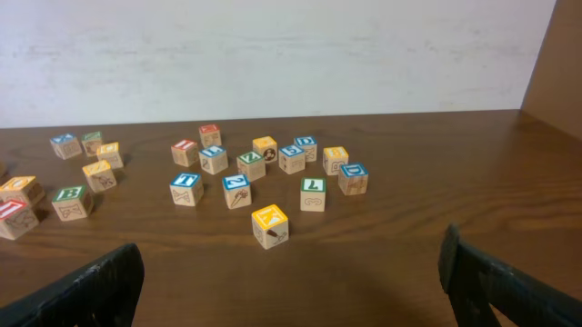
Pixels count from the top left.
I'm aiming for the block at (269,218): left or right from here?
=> left
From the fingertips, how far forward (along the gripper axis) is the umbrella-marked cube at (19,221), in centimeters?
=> 19.9 cm
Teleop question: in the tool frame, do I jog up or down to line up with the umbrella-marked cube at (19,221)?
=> down
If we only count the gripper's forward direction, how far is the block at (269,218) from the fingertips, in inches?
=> 7.3 in
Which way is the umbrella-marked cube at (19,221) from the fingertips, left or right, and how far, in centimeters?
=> 30.5 cm to the left
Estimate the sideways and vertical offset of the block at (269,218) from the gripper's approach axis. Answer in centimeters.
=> 2.1 cm to the left / 11.0 cm down
